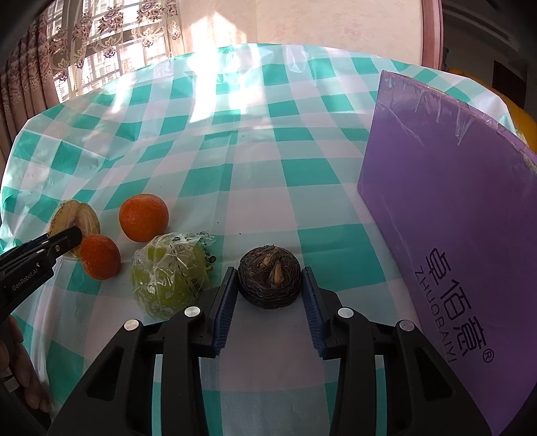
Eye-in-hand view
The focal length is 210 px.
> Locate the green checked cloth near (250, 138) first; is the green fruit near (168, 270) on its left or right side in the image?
left
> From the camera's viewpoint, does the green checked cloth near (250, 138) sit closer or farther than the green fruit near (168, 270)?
farther
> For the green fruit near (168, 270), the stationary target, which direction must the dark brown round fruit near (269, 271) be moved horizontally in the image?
left
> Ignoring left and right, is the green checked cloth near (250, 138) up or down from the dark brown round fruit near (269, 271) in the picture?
up
